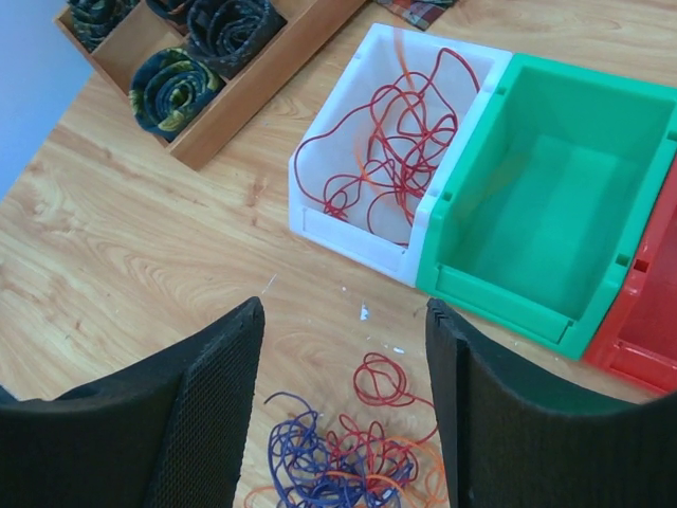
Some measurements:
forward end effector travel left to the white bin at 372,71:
0.27 m
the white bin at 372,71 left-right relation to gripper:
right
